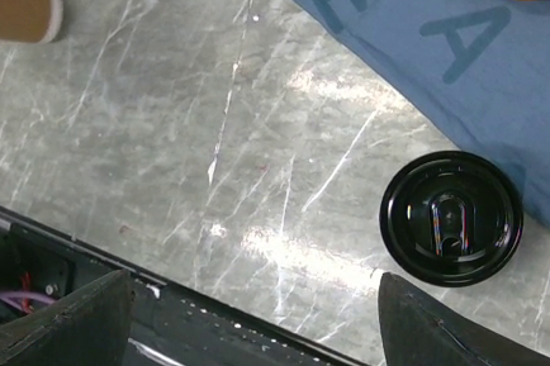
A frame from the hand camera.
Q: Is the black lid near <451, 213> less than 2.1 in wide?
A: Nope
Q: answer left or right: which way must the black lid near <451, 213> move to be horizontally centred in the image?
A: Left
